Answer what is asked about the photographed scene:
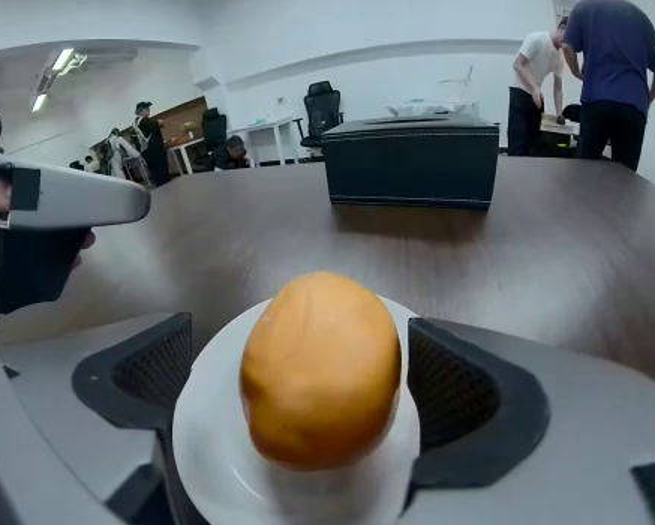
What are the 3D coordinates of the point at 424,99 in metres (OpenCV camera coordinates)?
(1.264, -1.887, 2.249)

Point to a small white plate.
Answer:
(261, 492)

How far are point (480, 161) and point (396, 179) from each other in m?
0.097

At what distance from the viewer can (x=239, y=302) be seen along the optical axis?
0.637ft

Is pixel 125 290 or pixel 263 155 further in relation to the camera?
pixel 263 155

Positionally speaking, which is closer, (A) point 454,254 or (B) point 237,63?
(A) point 454,254

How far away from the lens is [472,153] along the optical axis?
210mm

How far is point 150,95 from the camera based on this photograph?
121.18 inches

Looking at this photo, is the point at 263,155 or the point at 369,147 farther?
the point at 263,155

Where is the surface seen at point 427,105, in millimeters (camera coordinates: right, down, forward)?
(1056, -1479, 1853)

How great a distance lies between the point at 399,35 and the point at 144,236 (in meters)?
3.494

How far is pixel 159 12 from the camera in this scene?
132.5 cm

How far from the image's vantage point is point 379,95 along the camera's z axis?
2.599 m

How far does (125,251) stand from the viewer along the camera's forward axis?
294mm

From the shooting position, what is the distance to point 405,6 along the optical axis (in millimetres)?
1700

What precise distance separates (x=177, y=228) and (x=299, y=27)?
11.783 ft

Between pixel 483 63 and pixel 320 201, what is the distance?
3595mm

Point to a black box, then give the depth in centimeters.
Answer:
(412, 165), 24.1 centimeters

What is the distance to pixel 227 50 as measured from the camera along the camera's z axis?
2.375 m
